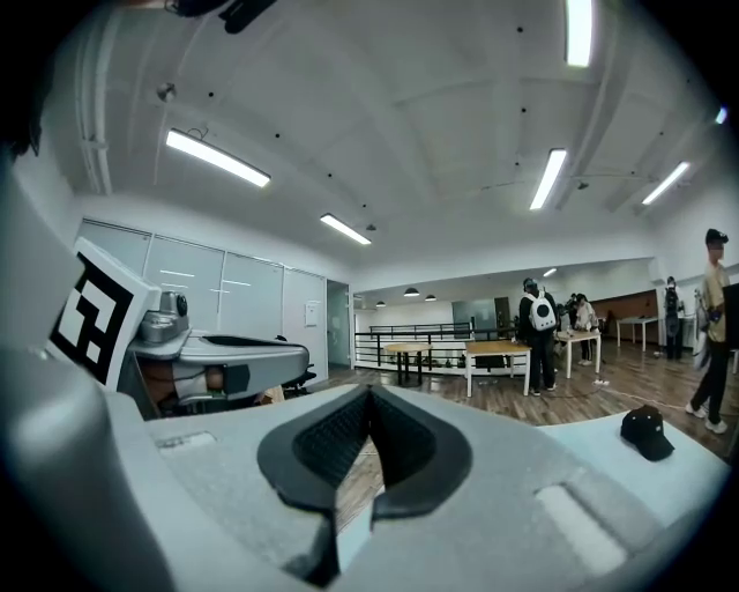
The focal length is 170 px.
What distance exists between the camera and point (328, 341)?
4.42m

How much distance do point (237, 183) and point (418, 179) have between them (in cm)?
302.4

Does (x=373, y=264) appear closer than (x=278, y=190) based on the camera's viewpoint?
No

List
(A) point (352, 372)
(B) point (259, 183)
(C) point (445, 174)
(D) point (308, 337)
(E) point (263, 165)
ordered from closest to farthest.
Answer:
(B) point (259, 183) < (E) point (263, 165) < (C) point (445, 174) < (D) point (308, 337) < (A) point (352, 372)

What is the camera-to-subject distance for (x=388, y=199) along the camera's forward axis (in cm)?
313.8

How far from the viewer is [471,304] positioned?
6645 mm

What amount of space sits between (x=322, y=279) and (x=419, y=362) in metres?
2.70

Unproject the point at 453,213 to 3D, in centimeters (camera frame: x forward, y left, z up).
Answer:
(350.1, -185.2, 193.9)

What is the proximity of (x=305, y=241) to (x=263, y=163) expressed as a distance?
5.681 ft

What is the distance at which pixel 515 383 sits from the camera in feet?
7.73

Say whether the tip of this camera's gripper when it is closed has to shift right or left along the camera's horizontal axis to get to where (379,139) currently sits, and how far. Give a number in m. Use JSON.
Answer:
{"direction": "right", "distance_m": 0.111}

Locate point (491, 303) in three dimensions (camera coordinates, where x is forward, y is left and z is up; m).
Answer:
(6.318, -4.921, -0.202)

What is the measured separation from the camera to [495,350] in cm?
229.9

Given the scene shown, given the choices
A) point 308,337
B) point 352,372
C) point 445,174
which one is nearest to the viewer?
point 445,174

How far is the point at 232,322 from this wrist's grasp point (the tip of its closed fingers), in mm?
2934

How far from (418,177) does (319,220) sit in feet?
7.34

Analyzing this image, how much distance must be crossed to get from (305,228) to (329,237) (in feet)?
2.37

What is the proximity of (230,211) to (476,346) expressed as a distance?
478.8cm

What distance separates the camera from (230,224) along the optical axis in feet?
7.18

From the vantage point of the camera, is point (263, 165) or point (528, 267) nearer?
point (263, 165)

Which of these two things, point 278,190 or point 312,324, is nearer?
point 278,190

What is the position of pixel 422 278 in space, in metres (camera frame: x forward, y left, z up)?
(3.923, -1.170, 0.476)

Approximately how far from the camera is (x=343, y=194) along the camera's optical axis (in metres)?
2.95

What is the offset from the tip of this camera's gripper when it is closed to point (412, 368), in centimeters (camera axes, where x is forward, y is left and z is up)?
(382.4, -99.0, -161.6)

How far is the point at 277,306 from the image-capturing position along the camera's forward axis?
9.353 feet

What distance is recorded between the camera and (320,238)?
152.03 inches

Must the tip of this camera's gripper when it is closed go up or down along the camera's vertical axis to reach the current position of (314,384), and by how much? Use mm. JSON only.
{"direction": "down", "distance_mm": 1678}
